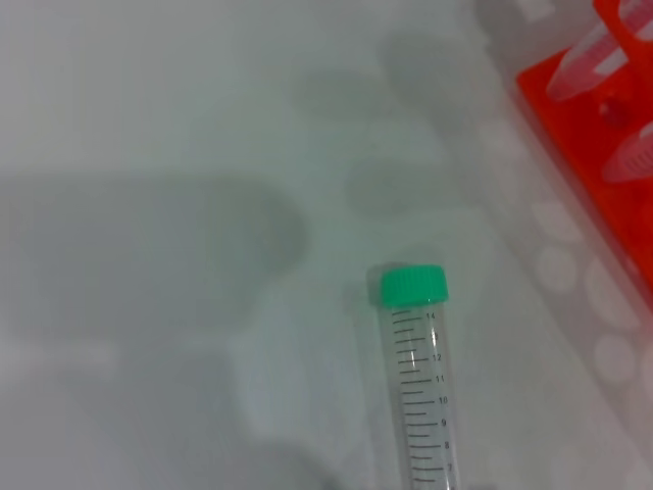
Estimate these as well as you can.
Prompt: What's the 3D distance the tube seen at (420,388) to the point at (521,246)? [cm] No need to be exact. Don't use digits.
Response: Seven centimetres.

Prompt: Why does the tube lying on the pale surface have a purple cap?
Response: Its cap is actually green, not purple.

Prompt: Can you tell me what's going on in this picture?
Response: A clear capped tube with measurement markings lies on a pale surface crossed by soft shadows, with part of a bright rack holding more tubes at the upper right.

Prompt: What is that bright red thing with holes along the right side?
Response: It looks like a rack holding plastic tubes.

Prompt: Of the point at (520,58) and the tube seen at (420,388), which has the smaller depth?
Response: The tube seen at (420,388).

Prompt: Distance between the point at (290,283) and the point at (405,180) please
[cm] No need to be exact. Don't use digits.
Response: Six centimetres.

